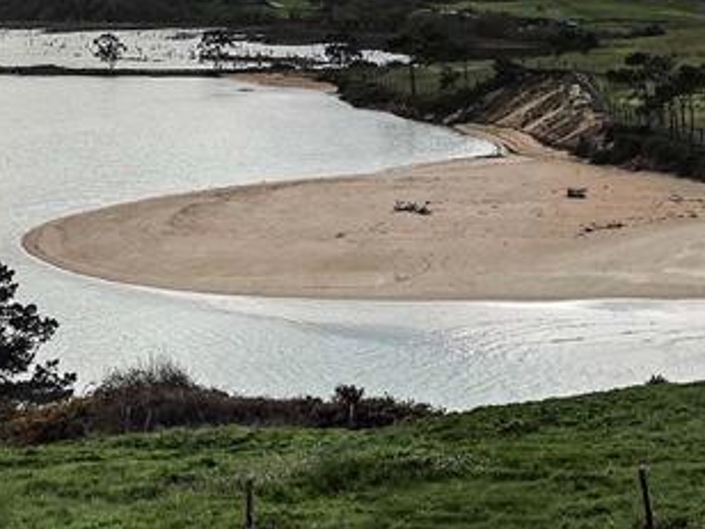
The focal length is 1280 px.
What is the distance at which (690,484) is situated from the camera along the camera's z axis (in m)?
24.6

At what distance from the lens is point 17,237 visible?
2794 inches

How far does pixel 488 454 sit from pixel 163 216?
169ft

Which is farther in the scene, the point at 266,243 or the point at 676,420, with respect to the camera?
the point at 266,243

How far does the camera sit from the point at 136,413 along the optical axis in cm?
3572

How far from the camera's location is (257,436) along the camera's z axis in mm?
31503

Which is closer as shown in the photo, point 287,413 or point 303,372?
point 287,413

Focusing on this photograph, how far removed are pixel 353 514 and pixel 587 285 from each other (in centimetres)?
3701

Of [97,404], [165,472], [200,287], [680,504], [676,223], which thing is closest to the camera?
[680,504]

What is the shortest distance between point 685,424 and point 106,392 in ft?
54.8

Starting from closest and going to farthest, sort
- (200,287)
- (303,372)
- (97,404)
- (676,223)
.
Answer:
(97,404)
(303,372)
(200,287)
(676,223)

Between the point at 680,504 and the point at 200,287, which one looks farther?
the point at 200,287

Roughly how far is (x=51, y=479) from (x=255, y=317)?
27700 millimetres

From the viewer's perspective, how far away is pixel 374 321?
54023 millimetres

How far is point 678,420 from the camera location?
3095 centimetres

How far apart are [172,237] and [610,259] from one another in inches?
940

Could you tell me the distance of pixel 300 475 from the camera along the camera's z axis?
88.2ft

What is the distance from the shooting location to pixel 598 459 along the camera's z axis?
89.1 ft

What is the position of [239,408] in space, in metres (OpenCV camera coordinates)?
(-3.24, 4.10, 36.62)

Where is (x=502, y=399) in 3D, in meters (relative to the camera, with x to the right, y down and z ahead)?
(5.03, 4.54, 43.82)

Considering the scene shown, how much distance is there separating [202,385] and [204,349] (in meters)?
6.31

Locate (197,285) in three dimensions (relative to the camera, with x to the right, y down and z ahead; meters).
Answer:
(-7.34, 0.98, 60.66)

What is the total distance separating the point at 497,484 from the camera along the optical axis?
2566 centimetres
